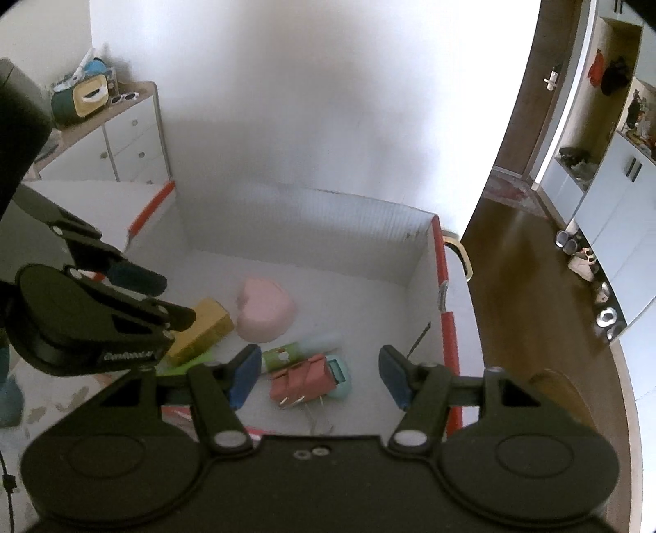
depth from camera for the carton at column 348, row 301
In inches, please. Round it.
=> 13
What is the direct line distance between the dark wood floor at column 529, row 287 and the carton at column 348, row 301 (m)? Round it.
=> 1.56
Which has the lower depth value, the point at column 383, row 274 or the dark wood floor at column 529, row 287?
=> point at column 383, row 274
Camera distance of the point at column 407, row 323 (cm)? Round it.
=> 31
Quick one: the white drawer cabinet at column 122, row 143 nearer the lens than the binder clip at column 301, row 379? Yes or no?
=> No
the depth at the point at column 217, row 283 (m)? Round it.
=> 0.34
